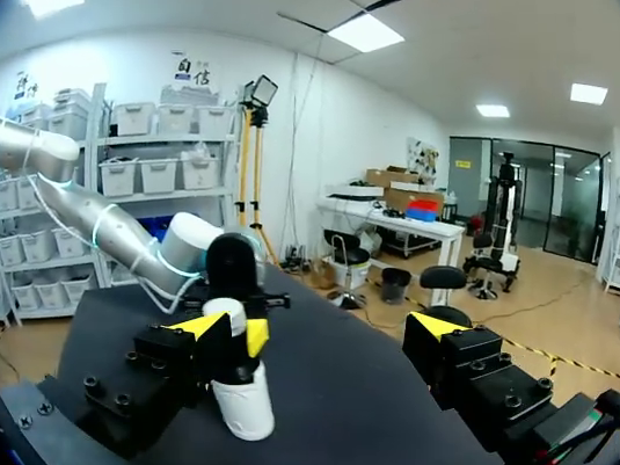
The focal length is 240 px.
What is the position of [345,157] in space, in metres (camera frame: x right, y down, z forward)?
(0.436, -0.929, 2.887)

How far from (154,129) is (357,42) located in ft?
6.515

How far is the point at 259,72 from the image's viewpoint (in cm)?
202.1

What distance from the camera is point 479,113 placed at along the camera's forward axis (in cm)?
305.7

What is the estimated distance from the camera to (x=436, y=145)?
4.062m

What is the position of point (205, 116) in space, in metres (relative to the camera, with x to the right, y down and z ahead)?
(-0.774, -0.849, 1.535)

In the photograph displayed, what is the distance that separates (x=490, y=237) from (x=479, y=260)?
0.343 m

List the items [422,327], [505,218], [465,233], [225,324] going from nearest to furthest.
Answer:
[422,327], [225,324], [505,218], [465,233]

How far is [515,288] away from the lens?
2.002 metres

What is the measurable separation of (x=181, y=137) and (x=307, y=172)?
1.458 m

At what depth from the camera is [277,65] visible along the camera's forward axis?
2.101 metres

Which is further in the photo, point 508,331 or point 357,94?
point 357,94

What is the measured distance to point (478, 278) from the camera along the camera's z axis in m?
2.268

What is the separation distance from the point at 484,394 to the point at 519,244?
17.411 feet

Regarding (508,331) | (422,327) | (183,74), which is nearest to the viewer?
(422,327)

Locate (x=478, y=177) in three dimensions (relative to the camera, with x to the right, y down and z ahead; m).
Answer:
(3.404, -1.131, 4.033)

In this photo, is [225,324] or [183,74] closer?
[225,324]

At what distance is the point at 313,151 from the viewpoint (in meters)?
2.611

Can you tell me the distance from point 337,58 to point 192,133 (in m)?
1.876

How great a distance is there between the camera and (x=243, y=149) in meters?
1.665

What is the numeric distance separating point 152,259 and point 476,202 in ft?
17.418

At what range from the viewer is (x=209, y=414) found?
0.260 metres

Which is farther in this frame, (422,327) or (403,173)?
(403,173)
